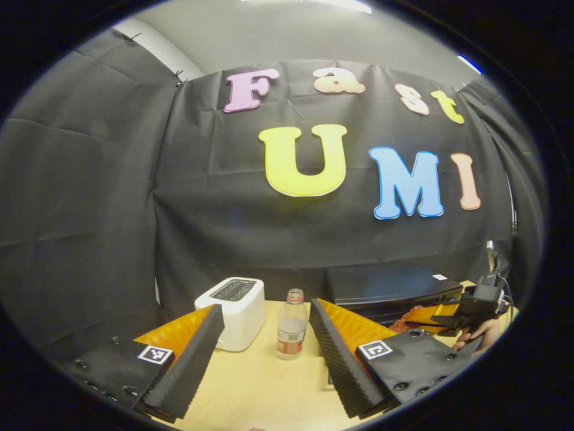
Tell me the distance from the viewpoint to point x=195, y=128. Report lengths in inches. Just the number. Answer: 30.7
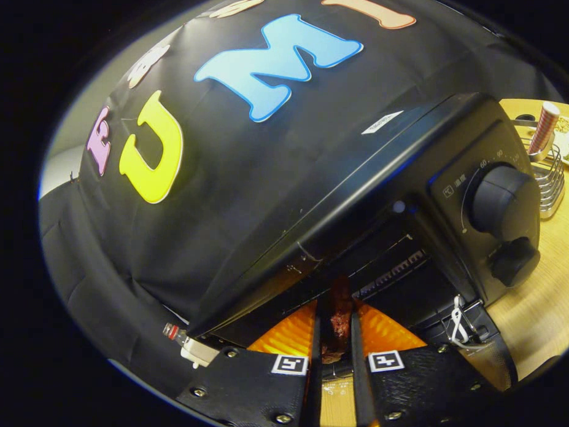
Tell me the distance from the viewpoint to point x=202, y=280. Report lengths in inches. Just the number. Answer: 22.8
